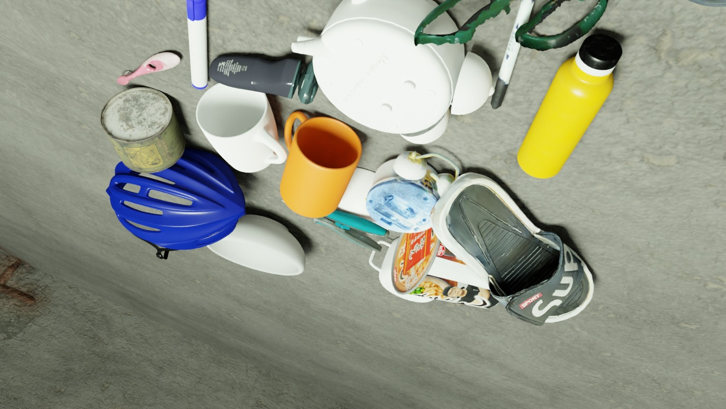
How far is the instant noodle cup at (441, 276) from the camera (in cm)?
67.4
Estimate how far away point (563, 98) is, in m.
0.414
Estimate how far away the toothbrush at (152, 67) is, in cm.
63.8
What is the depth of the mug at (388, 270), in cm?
78.6
